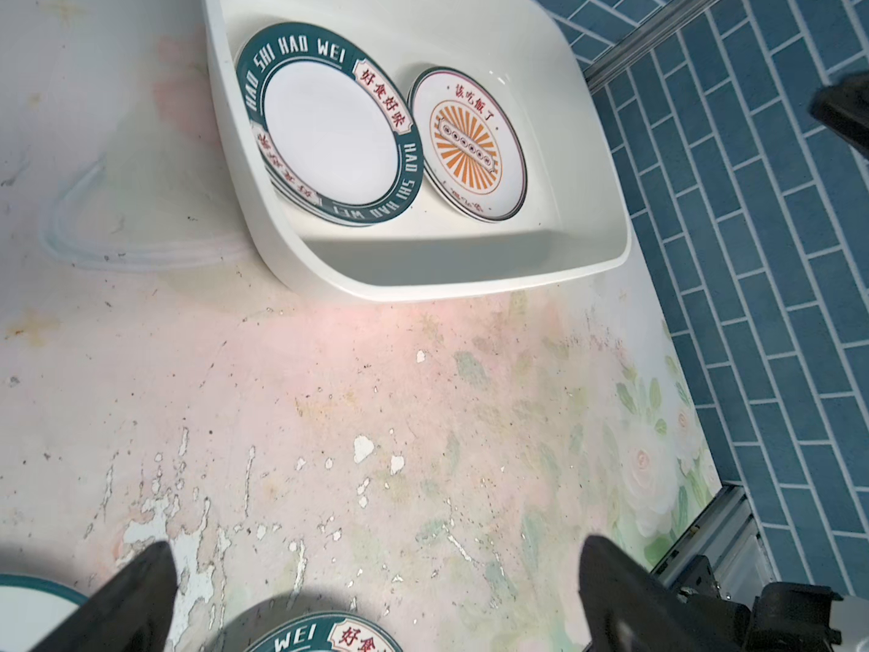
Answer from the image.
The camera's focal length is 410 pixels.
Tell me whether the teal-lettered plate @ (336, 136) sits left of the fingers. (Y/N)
Y.
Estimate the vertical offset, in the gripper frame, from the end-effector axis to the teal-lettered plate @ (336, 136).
2.0 inches up.
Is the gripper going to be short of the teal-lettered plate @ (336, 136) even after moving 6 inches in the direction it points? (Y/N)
Y.
